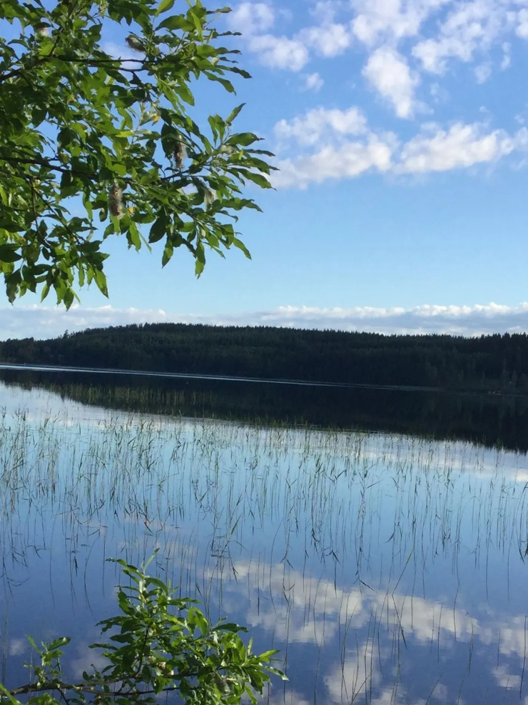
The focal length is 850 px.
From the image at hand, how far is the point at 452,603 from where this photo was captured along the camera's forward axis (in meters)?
11.9

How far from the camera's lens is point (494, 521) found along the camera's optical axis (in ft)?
57.8

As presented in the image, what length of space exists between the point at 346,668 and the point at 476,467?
57.6ft

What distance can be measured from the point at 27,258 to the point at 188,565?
1011cm

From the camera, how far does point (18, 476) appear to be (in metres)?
19.4

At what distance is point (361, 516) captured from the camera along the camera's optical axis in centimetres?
1737

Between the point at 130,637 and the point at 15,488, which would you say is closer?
the point at 130,637

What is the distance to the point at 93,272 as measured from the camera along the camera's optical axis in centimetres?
340

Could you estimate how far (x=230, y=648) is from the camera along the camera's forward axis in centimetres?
378

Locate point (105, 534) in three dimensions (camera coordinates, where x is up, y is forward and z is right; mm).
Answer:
(-3177, 14537, -2762)

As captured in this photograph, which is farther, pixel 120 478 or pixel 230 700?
pixel 120 478

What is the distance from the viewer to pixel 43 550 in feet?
43.7

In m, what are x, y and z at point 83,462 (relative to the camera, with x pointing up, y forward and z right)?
(-2.87, 21.84, -4.67)

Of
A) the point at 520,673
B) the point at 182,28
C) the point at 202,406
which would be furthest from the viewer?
the point at 202,406

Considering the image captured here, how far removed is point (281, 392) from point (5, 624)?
63.7 metres

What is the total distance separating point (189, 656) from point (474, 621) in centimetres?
832

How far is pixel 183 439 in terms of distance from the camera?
28.3 metres

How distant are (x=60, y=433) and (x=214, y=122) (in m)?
25.8

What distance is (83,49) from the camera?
3249mm

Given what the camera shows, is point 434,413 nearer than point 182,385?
Yes

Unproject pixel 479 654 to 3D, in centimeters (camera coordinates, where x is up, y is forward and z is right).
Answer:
(-364, 983, 260)

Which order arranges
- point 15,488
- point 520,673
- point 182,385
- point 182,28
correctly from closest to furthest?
point 182,28 < point 520,673 < point 15,488 < point 182,385

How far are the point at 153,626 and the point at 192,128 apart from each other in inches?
86.2
